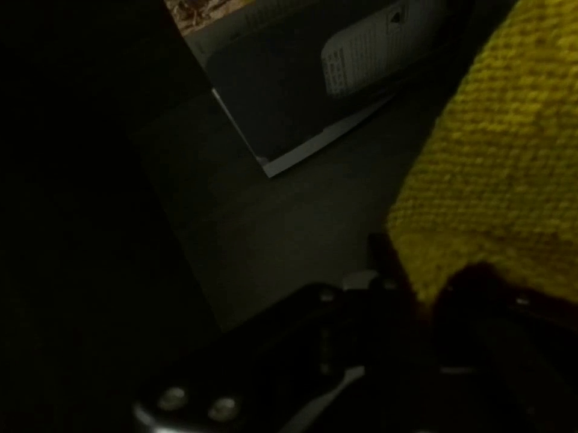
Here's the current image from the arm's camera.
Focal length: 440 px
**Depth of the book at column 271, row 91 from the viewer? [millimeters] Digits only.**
311

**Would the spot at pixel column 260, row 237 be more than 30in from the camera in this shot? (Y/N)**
N

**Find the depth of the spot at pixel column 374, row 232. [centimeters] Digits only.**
41.6

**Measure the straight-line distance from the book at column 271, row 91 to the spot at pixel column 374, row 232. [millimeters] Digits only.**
174

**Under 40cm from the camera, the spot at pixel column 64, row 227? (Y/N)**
Y

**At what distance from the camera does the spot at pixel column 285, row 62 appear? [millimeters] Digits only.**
294

